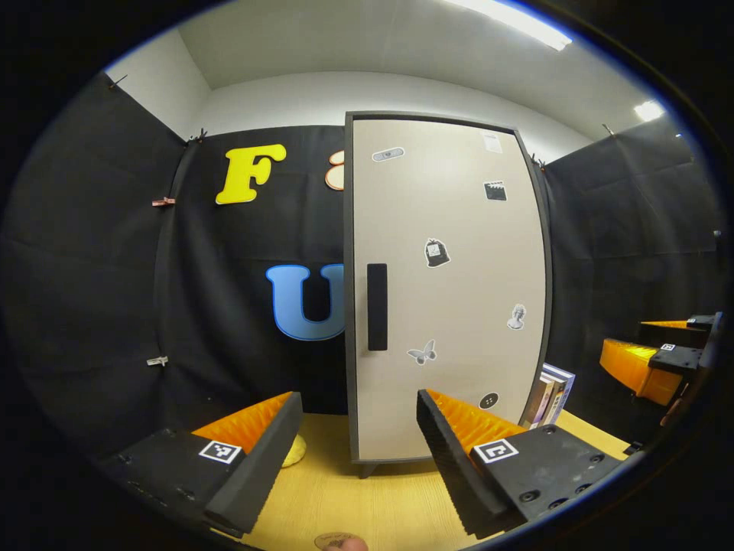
The photo places the point at (319, 282) at a depth of 83 cm.
Checking the point at (187, 294) against the point at (348, 246), the farther from the camera turns out to be the point at (187, 294).
As for the point at (461, 450) and the point at (259, 334), the farther away is the point at (259, 334).
Measured from the camera, the point at (335, 287) is 83 cm away.
